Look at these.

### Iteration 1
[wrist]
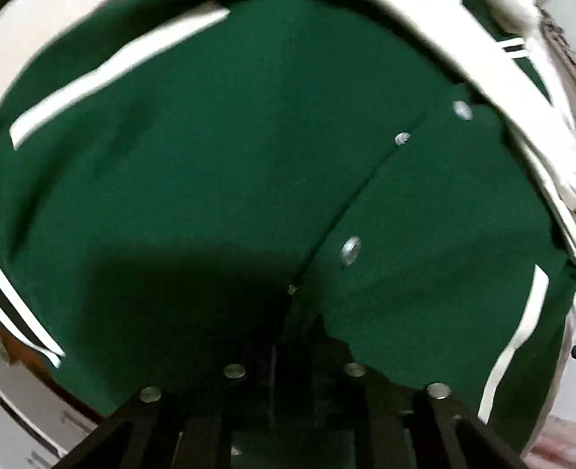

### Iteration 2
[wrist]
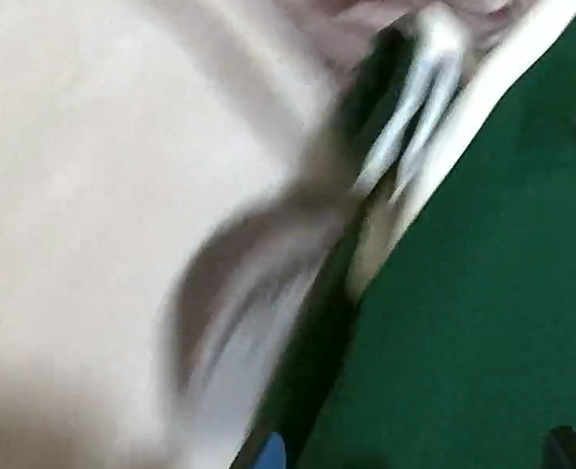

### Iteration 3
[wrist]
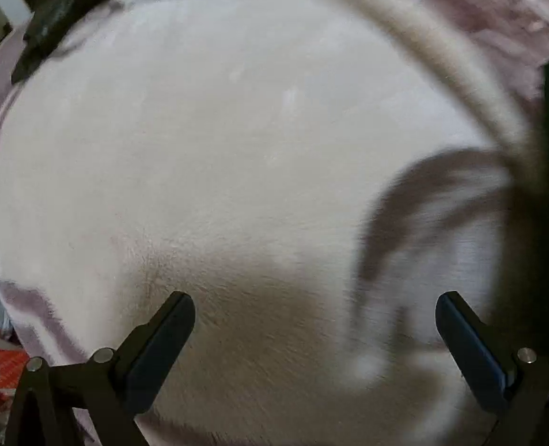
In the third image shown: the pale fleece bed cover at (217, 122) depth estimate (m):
0.155
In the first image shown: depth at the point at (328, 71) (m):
0.144
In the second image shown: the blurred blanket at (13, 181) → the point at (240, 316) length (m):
0.129
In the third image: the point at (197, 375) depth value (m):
0.123
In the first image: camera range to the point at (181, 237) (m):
0.120
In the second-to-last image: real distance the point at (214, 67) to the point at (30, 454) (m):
0.210
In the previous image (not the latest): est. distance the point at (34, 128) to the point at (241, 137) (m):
0.110
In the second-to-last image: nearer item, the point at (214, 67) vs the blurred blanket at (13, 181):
blurred blanket at (13, 181)
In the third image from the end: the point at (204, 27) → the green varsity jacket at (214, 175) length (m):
0.105
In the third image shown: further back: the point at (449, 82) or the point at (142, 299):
point at (449, 82)
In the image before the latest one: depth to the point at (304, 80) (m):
0.281
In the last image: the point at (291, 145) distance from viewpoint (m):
0.150
